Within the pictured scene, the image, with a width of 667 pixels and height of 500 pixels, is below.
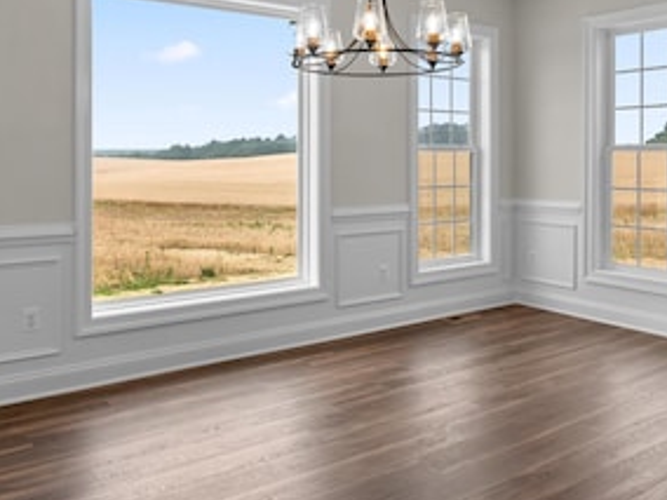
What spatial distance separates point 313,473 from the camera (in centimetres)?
307

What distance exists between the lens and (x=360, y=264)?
529cm

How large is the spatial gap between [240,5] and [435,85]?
6.11ft

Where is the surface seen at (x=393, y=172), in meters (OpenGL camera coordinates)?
(0.45, 0.60, -5.41)

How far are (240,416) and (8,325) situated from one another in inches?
52.1

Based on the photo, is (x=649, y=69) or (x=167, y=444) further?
(x=649, y=69)

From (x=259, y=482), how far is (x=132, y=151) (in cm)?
233

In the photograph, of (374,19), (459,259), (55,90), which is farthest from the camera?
(459,259)

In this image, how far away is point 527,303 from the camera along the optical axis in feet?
20.7

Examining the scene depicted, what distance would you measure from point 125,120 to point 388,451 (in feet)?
8.30

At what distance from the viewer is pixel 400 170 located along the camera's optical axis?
5.45 meters

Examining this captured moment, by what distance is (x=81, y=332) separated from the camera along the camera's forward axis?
4100 mm

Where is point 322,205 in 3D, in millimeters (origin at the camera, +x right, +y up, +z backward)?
(-76, 325, -5018)

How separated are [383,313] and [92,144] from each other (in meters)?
2.45

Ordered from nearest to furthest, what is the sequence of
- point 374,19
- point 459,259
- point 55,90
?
1. point 374,19
2. point 55,90
3. point 459,259

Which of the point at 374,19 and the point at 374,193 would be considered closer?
the point at 374,19

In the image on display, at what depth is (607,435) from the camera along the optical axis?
3461mm

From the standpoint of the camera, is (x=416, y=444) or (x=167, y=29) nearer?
(x=416, y=444)

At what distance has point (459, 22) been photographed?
3184 mm

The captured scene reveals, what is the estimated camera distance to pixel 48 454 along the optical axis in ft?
10.6

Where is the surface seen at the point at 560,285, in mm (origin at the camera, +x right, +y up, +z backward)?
(1845, -261, -6006)

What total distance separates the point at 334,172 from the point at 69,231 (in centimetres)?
186

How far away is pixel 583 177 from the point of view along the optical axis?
5.71 meters
